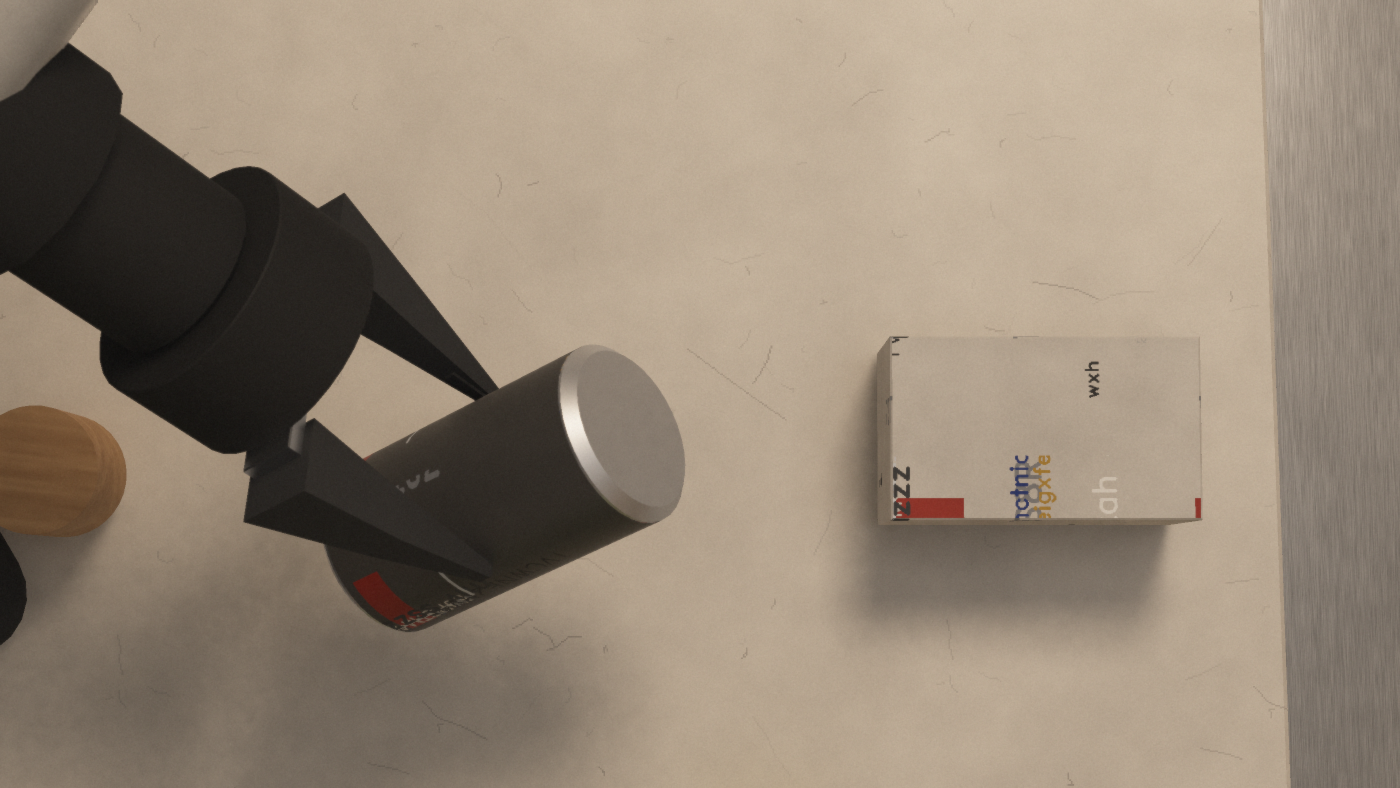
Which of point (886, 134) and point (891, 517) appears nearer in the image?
point (891, 517)

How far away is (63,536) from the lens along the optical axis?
102.7cm

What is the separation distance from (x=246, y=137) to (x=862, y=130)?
0.26 meters

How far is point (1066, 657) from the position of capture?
103.2 cm

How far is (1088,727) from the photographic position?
103.0 cm

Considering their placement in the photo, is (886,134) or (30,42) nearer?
(30,42)

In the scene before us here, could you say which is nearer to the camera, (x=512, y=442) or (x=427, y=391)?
(x=512, y=442)

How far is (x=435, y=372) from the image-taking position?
89.8 centimetres

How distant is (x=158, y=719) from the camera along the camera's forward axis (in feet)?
3.38

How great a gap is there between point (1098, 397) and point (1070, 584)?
0.335 ft

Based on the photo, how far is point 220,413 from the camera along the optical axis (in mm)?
792

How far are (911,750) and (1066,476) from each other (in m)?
0.14

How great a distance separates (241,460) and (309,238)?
26.6cm

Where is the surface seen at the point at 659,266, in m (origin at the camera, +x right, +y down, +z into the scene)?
(-0.017, -0.053, 1.045)

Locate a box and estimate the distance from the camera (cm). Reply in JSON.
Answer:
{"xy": [1039, 430], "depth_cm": 96.6}

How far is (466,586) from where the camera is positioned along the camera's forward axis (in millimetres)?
884

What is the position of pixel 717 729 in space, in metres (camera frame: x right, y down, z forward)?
(0.007, 0.137, 1.030)

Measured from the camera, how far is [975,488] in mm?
965
